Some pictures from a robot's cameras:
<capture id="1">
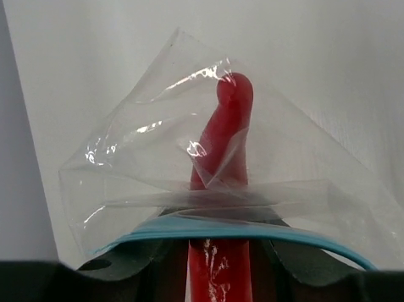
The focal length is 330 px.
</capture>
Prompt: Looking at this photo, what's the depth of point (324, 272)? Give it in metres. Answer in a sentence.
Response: It's 0.065 metres away.

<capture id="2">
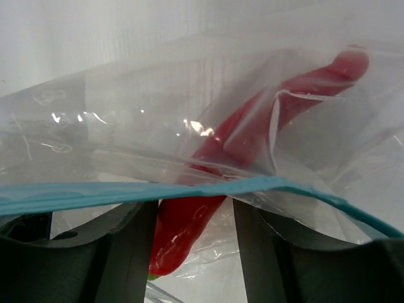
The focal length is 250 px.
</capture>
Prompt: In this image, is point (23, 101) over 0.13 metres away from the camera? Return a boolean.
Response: True

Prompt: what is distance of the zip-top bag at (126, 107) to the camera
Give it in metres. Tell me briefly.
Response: Roughly 0.165 metres from the viewpoint.

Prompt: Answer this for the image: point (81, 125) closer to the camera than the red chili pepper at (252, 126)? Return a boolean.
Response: False

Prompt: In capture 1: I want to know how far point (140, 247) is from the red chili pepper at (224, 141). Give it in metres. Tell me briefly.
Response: About 0.059 metres, straight-line.

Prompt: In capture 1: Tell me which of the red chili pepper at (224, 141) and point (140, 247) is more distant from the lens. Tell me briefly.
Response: Looks like the red chili pepper at (224, 141).

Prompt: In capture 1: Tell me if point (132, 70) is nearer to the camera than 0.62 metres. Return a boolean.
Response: True

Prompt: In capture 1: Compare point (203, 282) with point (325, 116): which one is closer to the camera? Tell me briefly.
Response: Point (203, 282), by the look of it.

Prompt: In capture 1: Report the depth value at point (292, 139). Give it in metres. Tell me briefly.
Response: About 0.247 metres from the camera.

